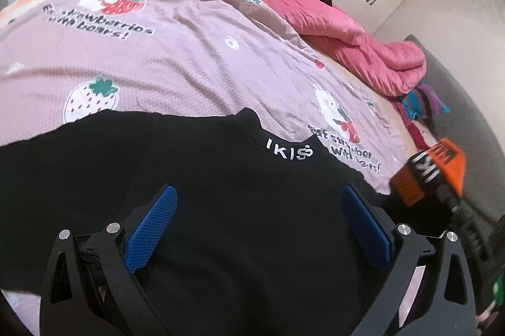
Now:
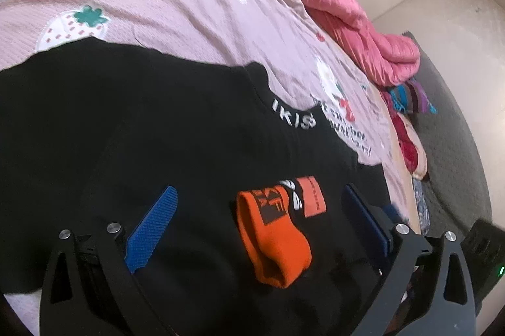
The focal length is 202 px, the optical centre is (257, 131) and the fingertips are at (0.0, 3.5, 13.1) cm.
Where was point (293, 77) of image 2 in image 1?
[289, 112]
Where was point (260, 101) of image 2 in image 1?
[254, 142]
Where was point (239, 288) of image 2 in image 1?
[244, 301]
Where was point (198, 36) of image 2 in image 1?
[195, 93]
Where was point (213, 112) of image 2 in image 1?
[210, 159]
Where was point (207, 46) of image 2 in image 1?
[204, 100]
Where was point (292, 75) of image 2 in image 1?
[287, 110]
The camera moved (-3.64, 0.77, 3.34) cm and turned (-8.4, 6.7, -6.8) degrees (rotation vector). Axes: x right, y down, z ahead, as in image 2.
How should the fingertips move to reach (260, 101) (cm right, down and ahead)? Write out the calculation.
In image 1: (254, 142)
Lens distortion: small
Without the rotation = (254, 142) rotated by (8.4, -6.7, 6.8) degrees = (231, 110)
Shift in x = 231 − 260 = -29 px
Pixels from centre = 231 − 257 = -26 px
Depth = (focal length × move right − pixels from centre × move ahead) ÷ shift = (202 × (-3.64) − (-26) × 3.34) ÷ (-29) = (-735.28 − (-86.84)) ÷ (-29) = -648.44 ÷ (-29) = 22.4 cm
Right of the camera = (x − centre x) × depth ÷ focal length = (260 − 257) × 22.4 ÷ 202 = 0.3 cm
Down from the camera = (y − centre y) × depth ÷ focal length = (101 − 131) × 22.4 ÷ 202 = -3.3 cm
Offset = (right, down, depth) − fingertips = (0.3, -3.3, 22.4) − (0.0, 3.5, 13.1) = (0.3, -6.8, 9.3) cm
Between the fingers? no
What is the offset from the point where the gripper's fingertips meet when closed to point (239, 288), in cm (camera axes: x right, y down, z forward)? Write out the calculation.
In image 1: (244, 301)
Lens distortion: too large to triangulate
Estimated depth ≈ 11.6 cm
Right of the camera ≈ -1.3 cm
Down from the camera ≈ 11.8 cm
Offset = (right, down, depth) − fingertips = (-1.3, 11.8, 11.6) − (0.0, 3.5, 13.1) = (-1.3, 8.3, -1.5) cm
Between the fingers? no
